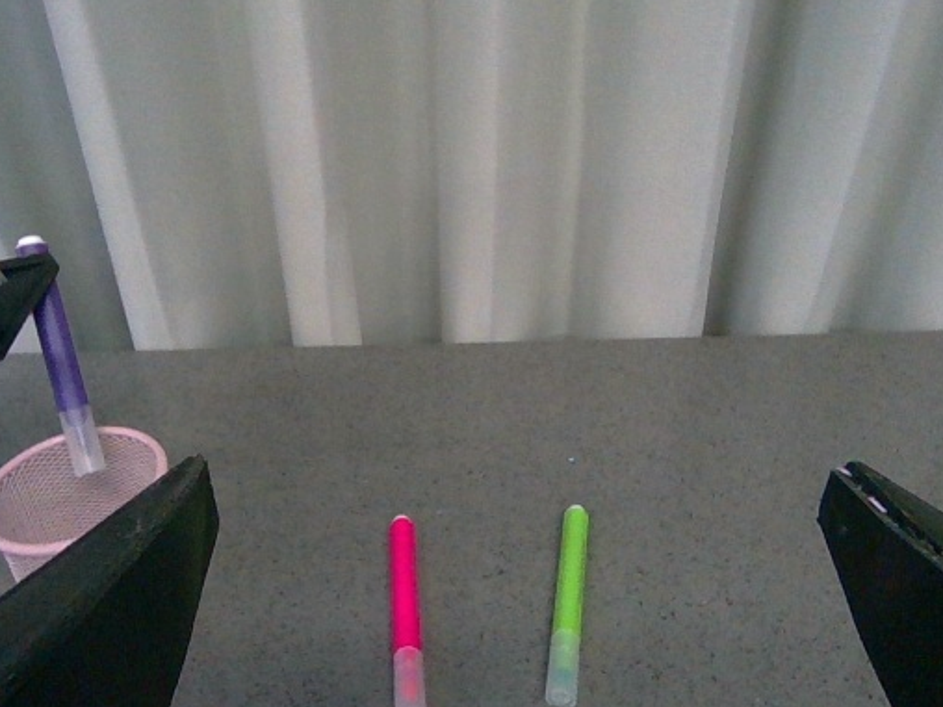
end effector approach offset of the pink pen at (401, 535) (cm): 25.5
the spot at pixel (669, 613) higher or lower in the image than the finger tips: lower
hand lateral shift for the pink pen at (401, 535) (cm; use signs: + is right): -3.6
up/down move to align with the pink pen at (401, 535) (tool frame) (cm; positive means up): -27.9
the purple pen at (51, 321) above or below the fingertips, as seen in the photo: above
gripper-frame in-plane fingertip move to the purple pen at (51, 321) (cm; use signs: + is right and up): (-20.6, -11.7)
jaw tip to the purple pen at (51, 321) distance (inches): 13.3
